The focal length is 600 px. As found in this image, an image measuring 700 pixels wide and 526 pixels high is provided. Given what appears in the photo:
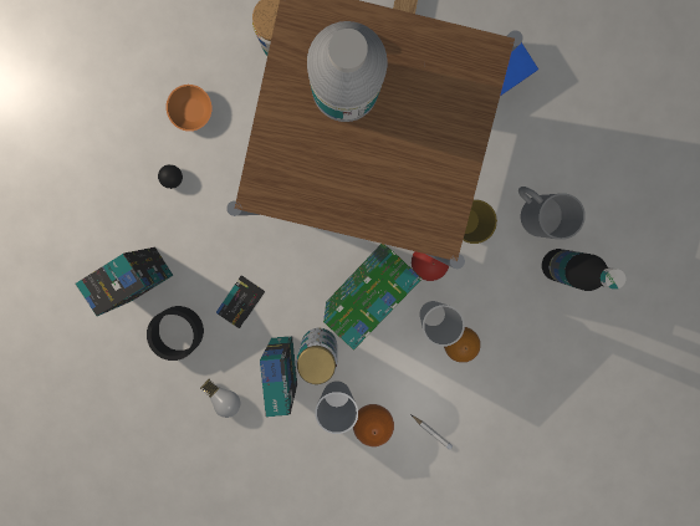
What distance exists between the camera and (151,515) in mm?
1143

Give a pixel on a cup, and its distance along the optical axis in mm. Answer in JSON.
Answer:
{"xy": [480, 223], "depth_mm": 1093}

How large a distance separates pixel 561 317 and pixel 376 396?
1.225 feet

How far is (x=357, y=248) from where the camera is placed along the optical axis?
1106mm

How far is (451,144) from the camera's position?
2.028ft

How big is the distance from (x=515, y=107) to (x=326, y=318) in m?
0.524

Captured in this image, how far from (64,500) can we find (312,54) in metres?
1.034

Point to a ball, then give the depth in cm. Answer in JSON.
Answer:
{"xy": [169, 177], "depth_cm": 104.7}

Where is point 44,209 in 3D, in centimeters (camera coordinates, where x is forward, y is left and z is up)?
(108.9, 55.9, 9.8)

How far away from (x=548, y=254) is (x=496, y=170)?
178 mm

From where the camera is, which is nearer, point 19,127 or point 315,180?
point 315,180

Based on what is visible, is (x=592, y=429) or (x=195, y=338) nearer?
(x=195, y=338)

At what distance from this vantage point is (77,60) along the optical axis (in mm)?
1067

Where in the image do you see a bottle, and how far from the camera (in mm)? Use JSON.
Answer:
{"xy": [581, 270], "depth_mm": 957}

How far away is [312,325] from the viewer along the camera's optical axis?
111.7cm

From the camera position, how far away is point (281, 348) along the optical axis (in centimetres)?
101.6

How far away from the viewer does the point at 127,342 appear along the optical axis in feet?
3.651

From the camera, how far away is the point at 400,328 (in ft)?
3.678

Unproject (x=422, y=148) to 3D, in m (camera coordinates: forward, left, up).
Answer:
(0.618, -0.073, 0.116)
